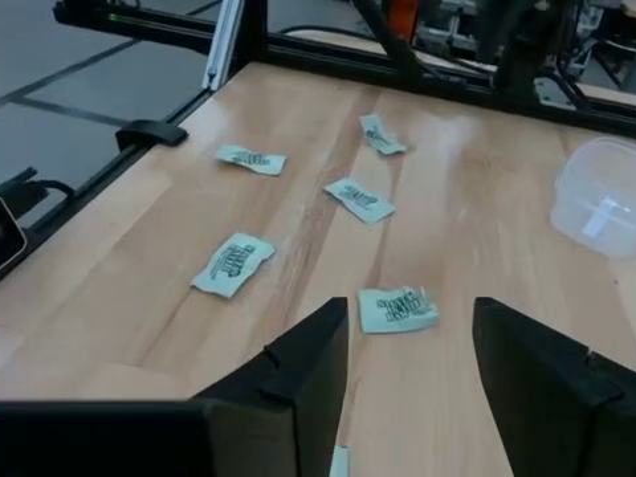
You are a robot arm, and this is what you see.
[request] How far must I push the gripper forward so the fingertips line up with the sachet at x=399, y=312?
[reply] 15.7 cm
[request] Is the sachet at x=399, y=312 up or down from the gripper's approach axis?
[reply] down
